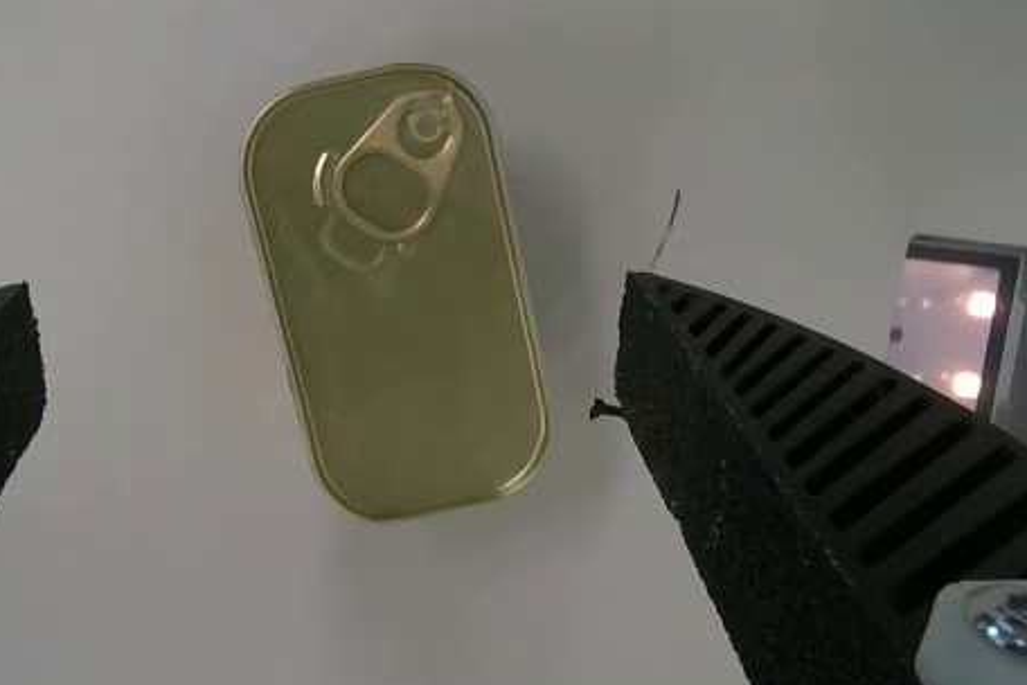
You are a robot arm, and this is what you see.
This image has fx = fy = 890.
Prompt: Quick check: width of the can at <420, 339>?
Response: 0.055 meters.

Prompt: what length is the can at <420, 339>
Response: 0.101 meters.

Prompt: The can at <420, 339> is how far from the camera?
Response: 0.201 meters.

